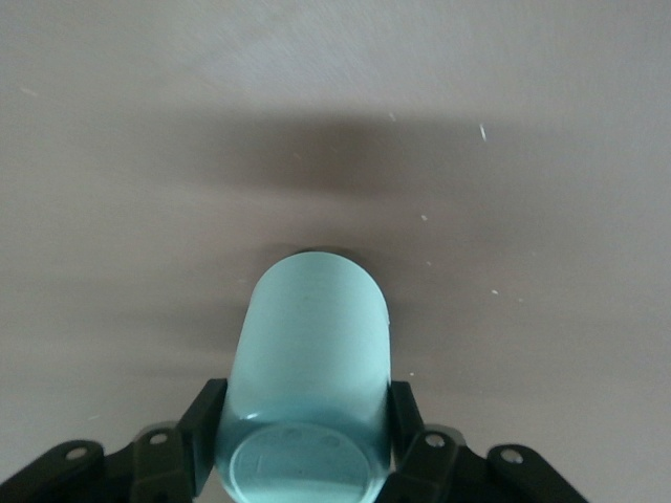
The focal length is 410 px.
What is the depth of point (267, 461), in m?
0.121
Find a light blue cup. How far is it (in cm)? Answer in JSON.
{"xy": [304, 435], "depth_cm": 11.7}
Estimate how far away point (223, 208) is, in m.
0.190
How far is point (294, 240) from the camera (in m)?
0.195
